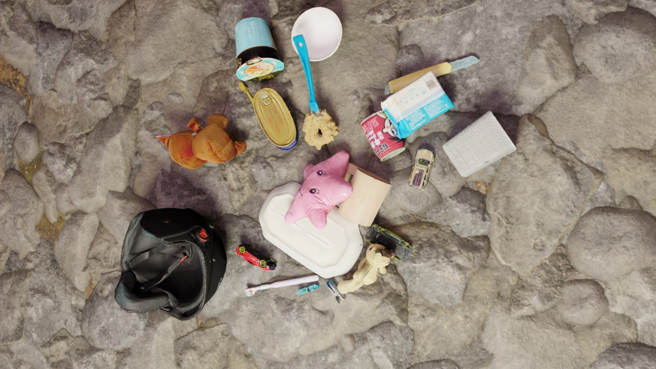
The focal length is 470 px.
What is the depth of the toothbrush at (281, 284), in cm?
111.3
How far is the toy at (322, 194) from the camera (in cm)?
101.8
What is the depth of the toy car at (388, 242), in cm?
102.6
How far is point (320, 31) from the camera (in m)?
1.027
